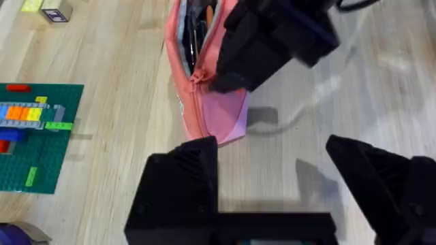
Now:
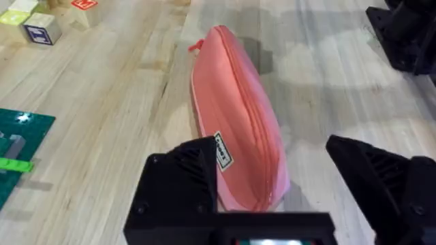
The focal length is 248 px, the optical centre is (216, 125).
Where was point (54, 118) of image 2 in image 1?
[83, 86]
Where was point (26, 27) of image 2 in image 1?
[44, 11]
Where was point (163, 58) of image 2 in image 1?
[159, 14]
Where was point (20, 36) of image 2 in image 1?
[42, 19]
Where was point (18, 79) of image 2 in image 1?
[51, 57]
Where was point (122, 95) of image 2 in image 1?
[129, 57]
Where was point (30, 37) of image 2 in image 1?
[50, 18]
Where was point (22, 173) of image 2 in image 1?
[69, 130]
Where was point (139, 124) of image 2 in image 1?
[146, 80]
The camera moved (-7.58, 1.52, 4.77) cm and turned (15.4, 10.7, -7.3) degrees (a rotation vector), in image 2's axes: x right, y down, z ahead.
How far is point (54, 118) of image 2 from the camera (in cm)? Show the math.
Same point in image 1: (83, 86)
Lens distortion: small
With the camera's turn undone = (83, 86) rotated by (-15.4, -10.7, 7.3) degrees = (21, 131)
Shift in x = 21 - 54 = -33 px
Pixels from centre = 21 - 216 = -195 px
Depth = (focal length · move right - pixels from centre · move ahead) / shift = (248 · (-7.58) - (-195) · 4.77) / (-33) = (-1879.84 - (-930.15)) / (-33) = -949.69 / (-33) = 28.8 cm
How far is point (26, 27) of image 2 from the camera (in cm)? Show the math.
Same point in image 1: (44, 11)
Lens distortion: small
With the camera's turn undone = (44, 11) rotated by (-15.4, -10.7, 7.3) degrees = (1, 49)
Shift in x = 1 - 26 = -25 px
Pixels from centre = 1 - 216 = -215 px
Depth = (focal length · move right - pixels from centre · move ahead) / shift = (248 · (-7.58) - (-215) · 4.77) / (-25) = (-1879.84 - (-1025.55)) / (-25) = -854.29 / (-25) = 34.2 cm
